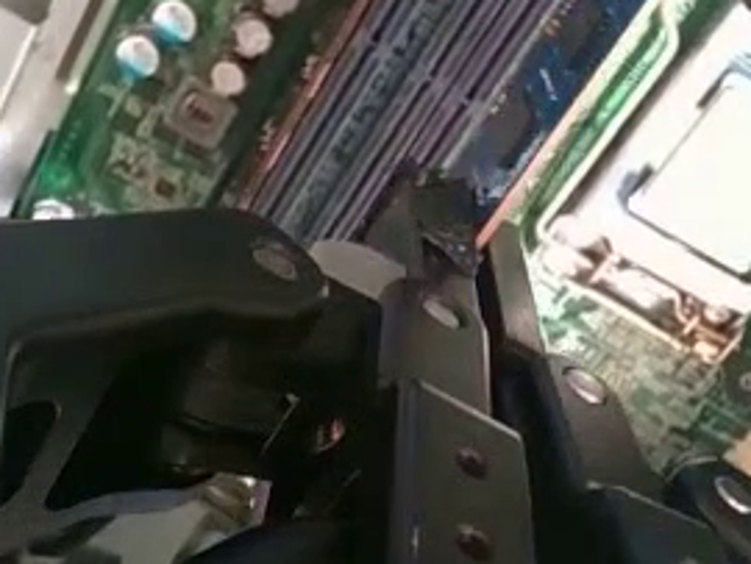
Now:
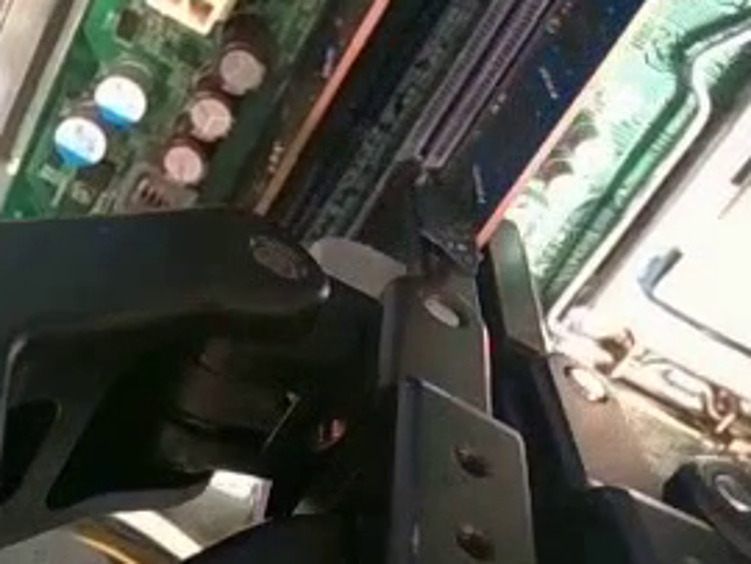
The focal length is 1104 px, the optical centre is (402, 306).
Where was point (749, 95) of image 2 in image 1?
[711, 30]
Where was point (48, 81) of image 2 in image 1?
[110, 6]
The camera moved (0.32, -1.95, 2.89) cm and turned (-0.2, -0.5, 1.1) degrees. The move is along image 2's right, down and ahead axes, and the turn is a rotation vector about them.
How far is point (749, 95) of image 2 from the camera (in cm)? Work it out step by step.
Same point in image 1: (711, 30)
Lens distortion: small
With the camera's turn undone = (711, 30) rotated by (0.2, 0.5, -1.1) degrees = (716, 19)
Shift in y = 19 - 95 = -76 px
Pixels from centre = 19 - 306 = -287 px
Depth = (focal length × move down - pixels from centre × move ahead) / shift = (1104 × (-1.95) - (-287) × 2.89) / (-76) = (-2152.8 - (-829.43)) / (-76) = -1323.37 / (-76) = 17.4 cm
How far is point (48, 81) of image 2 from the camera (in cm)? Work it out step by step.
Same point in image 1: (110, 6)
Lens distortion: small
With the camera's turn undone = (110, 6) rotated by (0.2, 0.5, -1.1) degrees = (114, 8)
Shift in y = 8 - 81 = -73 px
Pixels from centre = 8 - 306 = -298 px
Depth = (focal length × move down - pixels from centre × move ahead) / shift = (1104 × (-1.95) - (-298) × 2.89) / (-73) = (-2152.8 - (-861.22)) / (-73) = -1291.58 / (-73) = 17.7 cm
